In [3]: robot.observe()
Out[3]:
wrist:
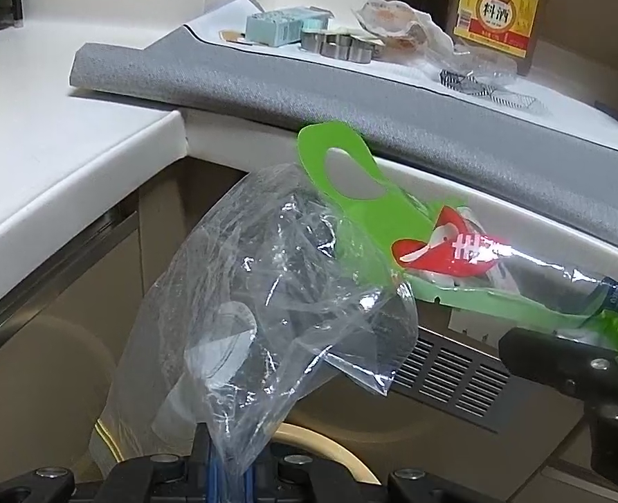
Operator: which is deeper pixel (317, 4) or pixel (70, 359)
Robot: As for pixel (317, 4) and pixel (70, 359), the farther away is pixel (317, 4).
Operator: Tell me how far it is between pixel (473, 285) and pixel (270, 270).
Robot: The segment joining pixel (473, 285) and pixel (270, 270) has a length of 7.7 centimeters.
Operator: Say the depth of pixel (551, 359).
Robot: Seen from the camera, pixel (551, 359) lies at a depth of 17.3 centimeters.
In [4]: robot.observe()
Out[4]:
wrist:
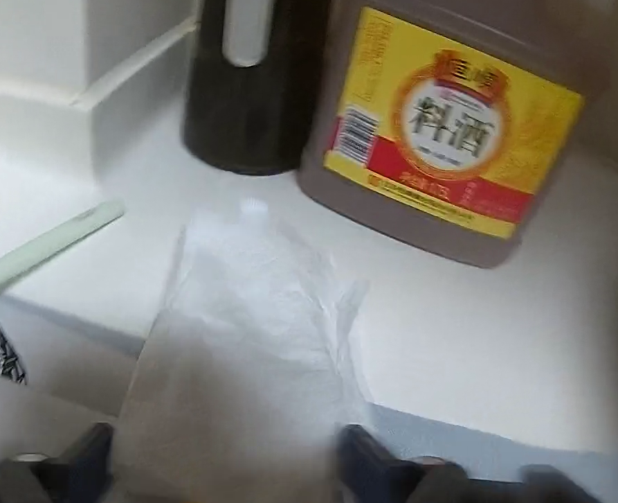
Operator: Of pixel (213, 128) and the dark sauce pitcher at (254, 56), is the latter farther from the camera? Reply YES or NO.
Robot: NO
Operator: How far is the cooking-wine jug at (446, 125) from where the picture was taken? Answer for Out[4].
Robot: The range from the camera to the cooking-wine jug at (446, 125) is 25.1 centimeters.
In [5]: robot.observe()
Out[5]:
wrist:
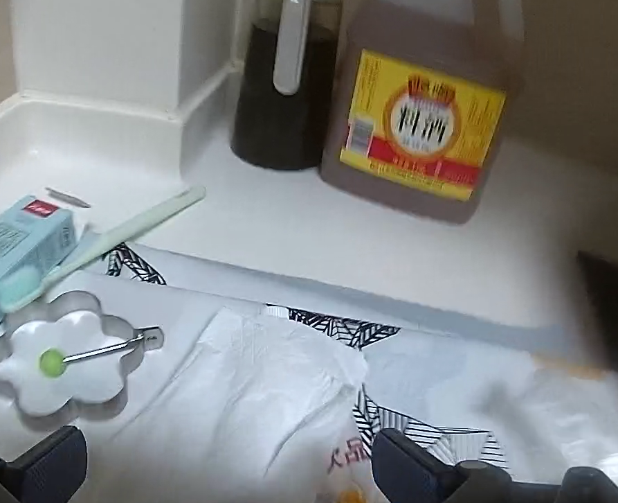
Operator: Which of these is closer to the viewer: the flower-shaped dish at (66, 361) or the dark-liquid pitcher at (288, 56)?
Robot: The flower-shaped dish at (66, 361) and the dark-liquid pitcher at (288, 56) differ in depth, and the closer of them is the flower-shaped dish.
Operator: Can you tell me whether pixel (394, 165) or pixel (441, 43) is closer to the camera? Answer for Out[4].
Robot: For pixel (394, 165) versus pixel (441, 43), closer to the camera is pixel (441, 43).
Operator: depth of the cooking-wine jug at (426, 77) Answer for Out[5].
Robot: The z-distance from the camera to the cooking-wine jug at (426, 77) is 37.2 centimeters.
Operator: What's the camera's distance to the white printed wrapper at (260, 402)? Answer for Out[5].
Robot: The white printed wrapper at (260, 402) is at a depth of 25.1 centimeters.
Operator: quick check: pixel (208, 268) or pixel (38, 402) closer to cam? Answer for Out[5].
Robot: Comparing how far pixel (208, 268) and pixel (38, 402) are from the camera, the nearer is pixel (38, 402).
